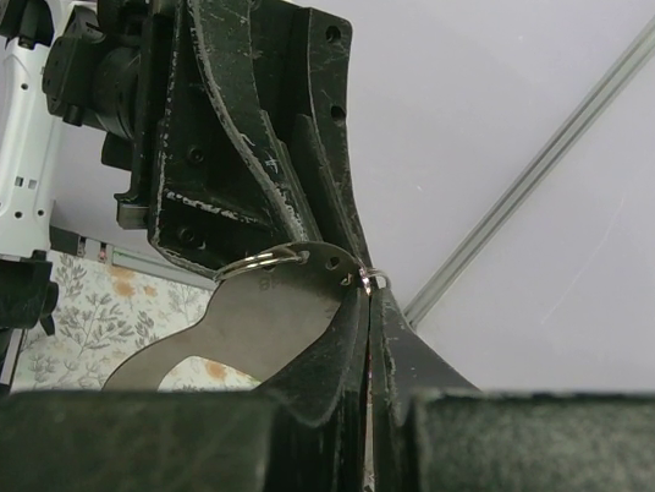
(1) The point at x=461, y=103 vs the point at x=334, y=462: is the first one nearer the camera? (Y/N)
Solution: N
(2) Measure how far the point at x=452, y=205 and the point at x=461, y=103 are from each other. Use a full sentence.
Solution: The point at x=452, y=205 and the point at x=461, y=103 are 210 mm apart.
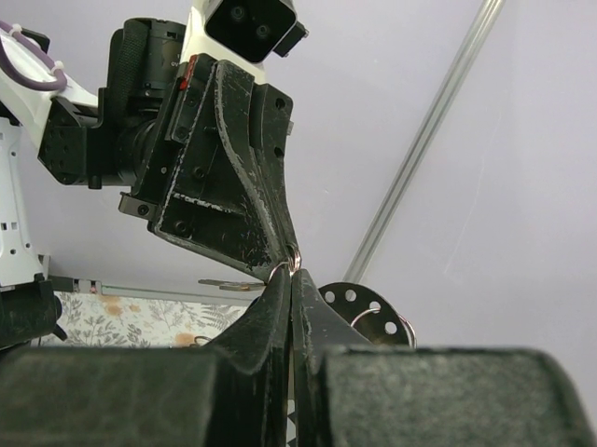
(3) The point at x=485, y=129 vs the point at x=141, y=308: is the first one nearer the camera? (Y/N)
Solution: N
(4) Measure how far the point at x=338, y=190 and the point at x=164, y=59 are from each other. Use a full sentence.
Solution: The point at x=338, y=190 and the point at x=164, y=59 are 724 mm apart.
